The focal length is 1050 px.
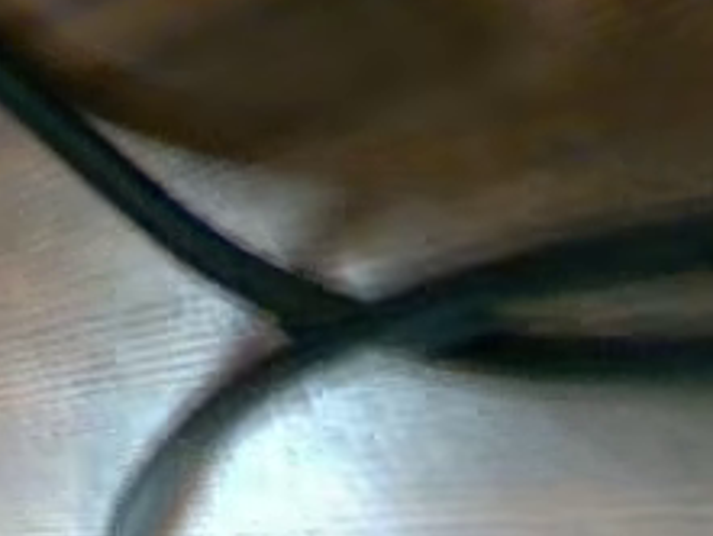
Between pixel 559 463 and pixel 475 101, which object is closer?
pixel 475 101

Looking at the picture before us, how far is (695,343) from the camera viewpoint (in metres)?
0.102

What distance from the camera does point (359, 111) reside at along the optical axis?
10.2cm

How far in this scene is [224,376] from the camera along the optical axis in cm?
13.5

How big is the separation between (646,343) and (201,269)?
5.0cm

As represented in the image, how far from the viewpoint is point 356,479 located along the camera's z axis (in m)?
0.135

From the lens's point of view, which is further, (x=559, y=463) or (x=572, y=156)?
(x=559, y=463)

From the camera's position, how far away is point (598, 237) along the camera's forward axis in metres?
0.099

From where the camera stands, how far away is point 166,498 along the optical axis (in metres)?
0.157

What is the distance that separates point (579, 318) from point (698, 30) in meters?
0.033

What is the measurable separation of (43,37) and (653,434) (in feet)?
0.255

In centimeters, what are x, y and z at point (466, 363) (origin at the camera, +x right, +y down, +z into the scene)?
(1.2, 1.0, 11.6)

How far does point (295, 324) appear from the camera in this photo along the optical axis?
0.122 meters

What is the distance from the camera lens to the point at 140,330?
137 millimetres

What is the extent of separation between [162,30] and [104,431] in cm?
7.0

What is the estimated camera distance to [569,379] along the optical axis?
111mm

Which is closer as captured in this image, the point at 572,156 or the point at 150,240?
the point at 572,156

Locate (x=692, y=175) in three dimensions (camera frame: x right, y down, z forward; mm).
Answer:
(29, -8, 91)

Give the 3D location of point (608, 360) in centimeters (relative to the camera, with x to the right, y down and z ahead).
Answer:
(2.5, 0.9, 10.7)
